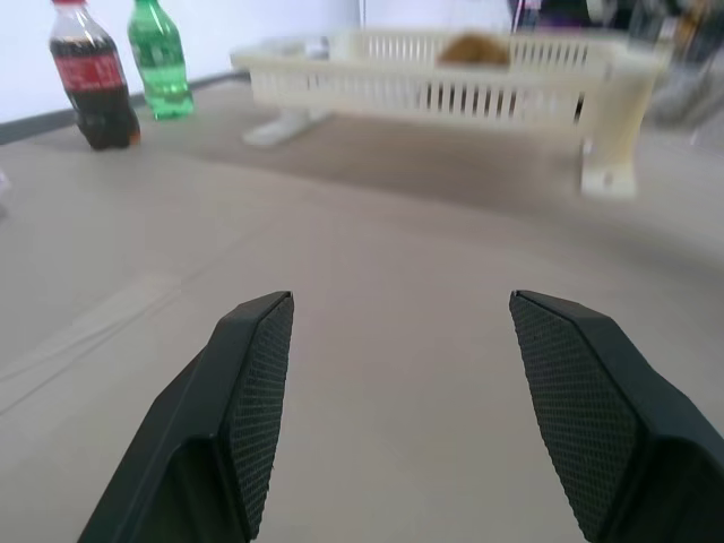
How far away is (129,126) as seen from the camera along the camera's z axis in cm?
49.4

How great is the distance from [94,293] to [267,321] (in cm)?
24.3

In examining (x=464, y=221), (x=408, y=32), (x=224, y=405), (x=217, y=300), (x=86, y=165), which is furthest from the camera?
(x=408, y=32)

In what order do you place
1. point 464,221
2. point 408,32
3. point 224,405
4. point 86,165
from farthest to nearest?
point 408,32 > point 86,165 > point 464,221 > point 224,405

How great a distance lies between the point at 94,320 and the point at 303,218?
0.159 metres

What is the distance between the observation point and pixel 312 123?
0.548 metres

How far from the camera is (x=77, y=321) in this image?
252mm

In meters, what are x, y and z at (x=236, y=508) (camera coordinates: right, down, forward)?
(-0.018, 0.034, 0.064)

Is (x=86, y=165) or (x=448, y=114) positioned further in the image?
(x=86, y=165)

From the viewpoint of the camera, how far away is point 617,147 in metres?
0.380

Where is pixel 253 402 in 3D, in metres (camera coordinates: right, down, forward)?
(-0.017, 0.021, 0.071)

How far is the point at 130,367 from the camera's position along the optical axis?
0.221m

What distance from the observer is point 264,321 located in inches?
3.15

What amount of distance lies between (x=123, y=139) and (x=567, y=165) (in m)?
0.467

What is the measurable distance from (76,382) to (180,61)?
1.579 ft

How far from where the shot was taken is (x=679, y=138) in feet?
1.521

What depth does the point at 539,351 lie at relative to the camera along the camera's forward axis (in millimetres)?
91

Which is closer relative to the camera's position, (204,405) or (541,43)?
(204,405)

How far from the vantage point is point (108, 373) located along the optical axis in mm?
218

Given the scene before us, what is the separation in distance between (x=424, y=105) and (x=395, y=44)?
0.833 ft

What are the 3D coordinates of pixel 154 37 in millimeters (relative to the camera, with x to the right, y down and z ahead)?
(-246, -281, 525)

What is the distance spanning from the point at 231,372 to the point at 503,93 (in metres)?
0.331

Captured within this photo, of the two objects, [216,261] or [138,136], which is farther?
[138,136]
